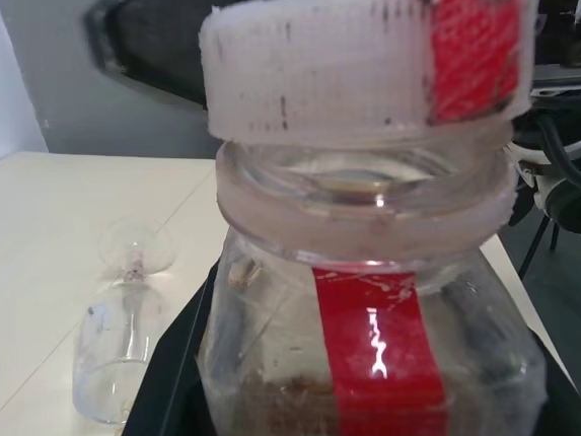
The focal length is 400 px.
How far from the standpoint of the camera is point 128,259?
0.415m

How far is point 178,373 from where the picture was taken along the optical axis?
0.064 metres

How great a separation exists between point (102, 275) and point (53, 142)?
0.550 m

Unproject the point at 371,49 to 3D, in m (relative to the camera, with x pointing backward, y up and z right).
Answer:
(-0.059, 0.025, 0.012)

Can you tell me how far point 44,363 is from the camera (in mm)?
317

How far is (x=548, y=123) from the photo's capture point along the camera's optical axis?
21.3 cm

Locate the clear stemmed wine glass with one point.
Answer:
[123, 333]

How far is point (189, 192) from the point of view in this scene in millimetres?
561

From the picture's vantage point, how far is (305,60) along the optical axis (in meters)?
0.062

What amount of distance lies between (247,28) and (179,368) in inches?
2.22

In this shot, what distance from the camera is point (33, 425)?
273mm

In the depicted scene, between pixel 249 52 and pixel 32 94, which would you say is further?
pixel 32 94

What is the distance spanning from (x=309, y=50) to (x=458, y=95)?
2.4cm

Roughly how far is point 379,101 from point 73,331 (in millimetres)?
360

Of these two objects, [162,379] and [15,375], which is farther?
[15,375]

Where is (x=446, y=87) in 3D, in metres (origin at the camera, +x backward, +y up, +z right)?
(-0.060, 0.020, 0.024)

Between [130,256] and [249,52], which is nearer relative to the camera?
[249,52]

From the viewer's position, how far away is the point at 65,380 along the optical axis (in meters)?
0.301
